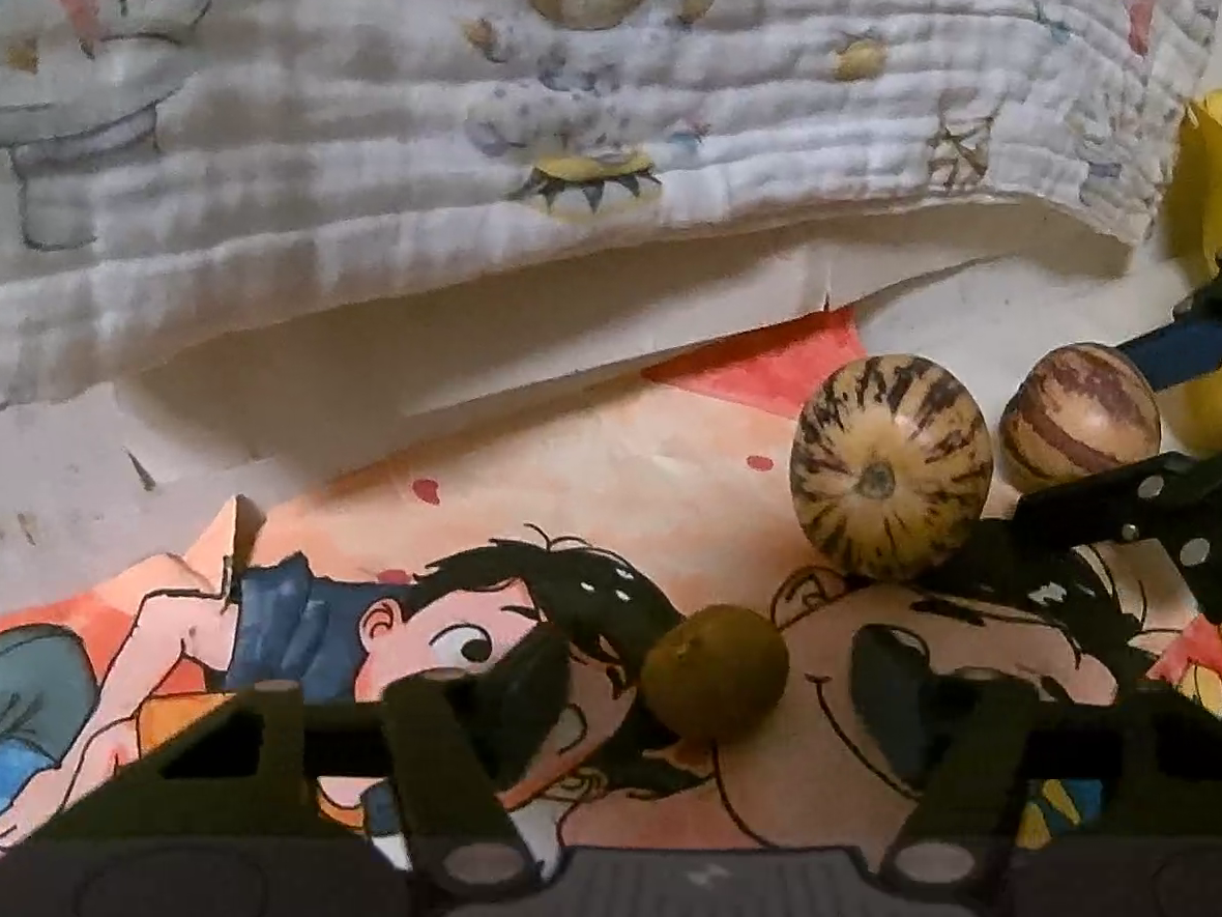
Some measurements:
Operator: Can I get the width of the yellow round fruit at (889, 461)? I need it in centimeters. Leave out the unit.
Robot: 4.7
